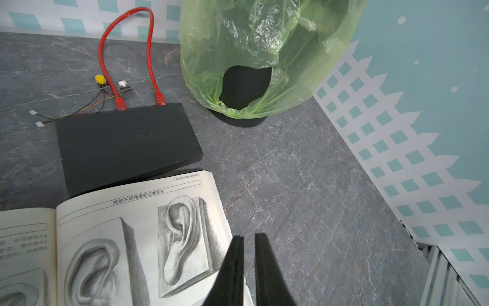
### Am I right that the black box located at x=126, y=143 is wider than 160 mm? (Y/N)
N

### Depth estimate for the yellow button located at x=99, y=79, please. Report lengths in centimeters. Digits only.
26.9

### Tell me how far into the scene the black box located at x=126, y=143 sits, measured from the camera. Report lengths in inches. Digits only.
9.3

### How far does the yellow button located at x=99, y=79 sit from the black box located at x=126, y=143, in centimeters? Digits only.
11.9

